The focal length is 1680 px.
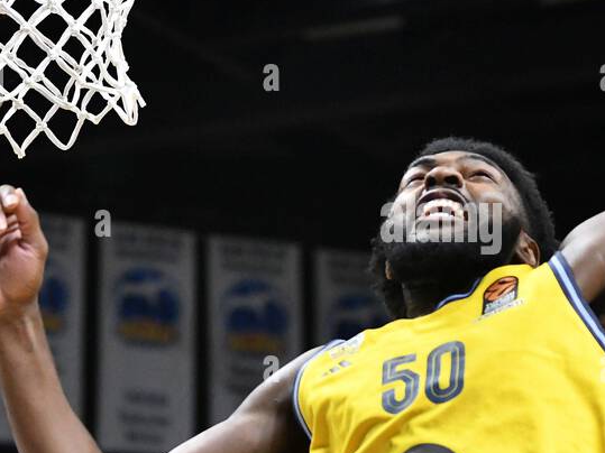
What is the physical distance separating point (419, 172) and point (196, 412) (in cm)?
811

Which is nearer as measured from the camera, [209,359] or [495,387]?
[495,387]

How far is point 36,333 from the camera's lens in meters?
2.82

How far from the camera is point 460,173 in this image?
2999mm

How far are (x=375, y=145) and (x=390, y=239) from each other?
8904mm

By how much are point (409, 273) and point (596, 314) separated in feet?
1.12

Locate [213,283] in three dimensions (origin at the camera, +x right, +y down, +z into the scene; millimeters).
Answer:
(-580, 374, 11142)

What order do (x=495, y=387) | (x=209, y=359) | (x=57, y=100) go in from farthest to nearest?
1. (x=209, y=359)
2. (x=57, y=100)
3. (x=495, y=387)

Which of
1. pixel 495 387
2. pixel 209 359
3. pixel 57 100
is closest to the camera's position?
pixel 495 387

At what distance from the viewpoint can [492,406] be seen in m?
2.53

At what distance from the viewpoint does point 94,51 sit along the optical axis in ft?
12.2

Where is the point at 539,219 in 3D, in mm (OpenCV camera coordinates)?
(439, -14, 3107)

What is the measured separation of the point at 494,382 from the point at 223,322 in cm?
859

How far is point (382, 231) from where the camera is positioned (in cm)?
304

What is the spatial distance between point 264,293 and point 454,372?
8583 mm

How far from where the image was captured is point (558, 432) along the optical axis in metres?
2.49

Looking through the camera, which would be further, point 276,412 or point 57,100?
point 57,100

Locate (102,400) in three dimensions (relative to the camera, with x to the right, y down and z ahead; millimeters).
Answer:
(-1265, 1110, 10807)

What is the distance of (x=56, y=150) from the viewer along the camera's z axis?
36.5 ft

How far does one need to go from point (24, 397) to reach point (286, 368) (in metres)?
0.50

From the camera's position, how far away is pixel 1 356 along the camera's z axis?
280 cm

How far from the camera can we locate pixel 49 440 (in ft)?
9.12
